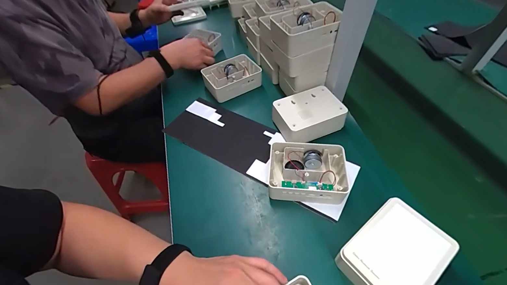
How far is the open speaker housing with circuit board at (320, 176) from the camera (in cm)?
45.8
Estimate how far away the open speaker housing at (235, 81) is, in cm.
66.3
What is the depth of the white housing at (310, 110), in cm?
54.2
